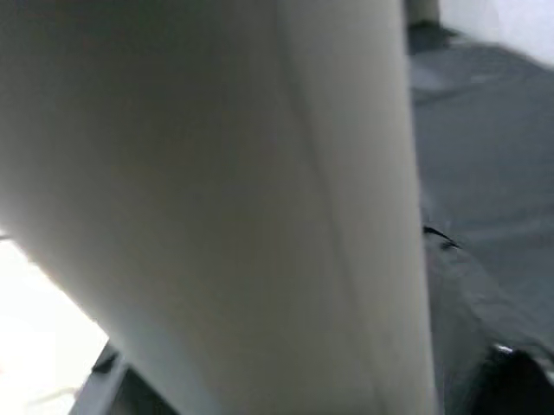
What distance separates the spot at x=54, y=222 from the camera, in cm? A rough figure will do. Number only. 4
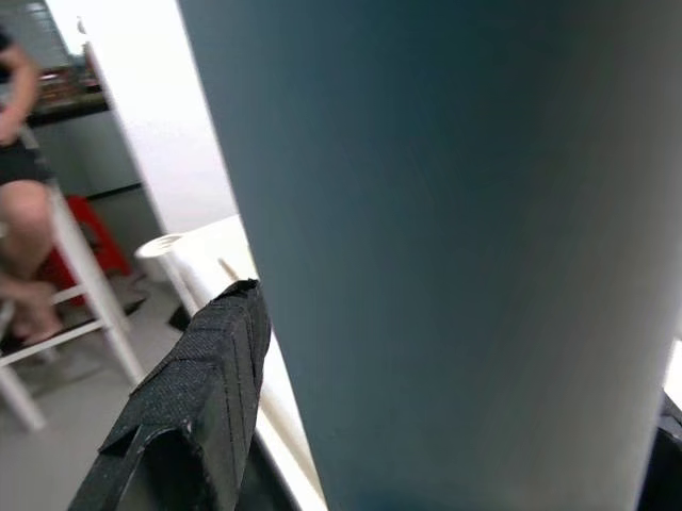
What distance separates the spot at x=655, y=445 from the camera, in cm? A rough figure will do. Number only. 7
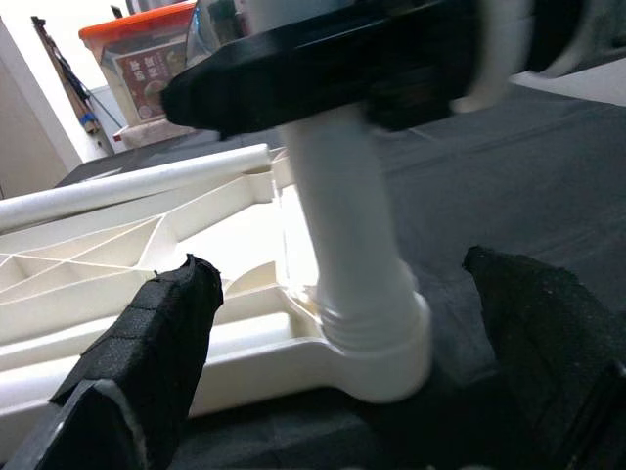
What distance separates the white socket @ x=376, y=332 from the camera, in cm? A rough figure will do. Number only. 18
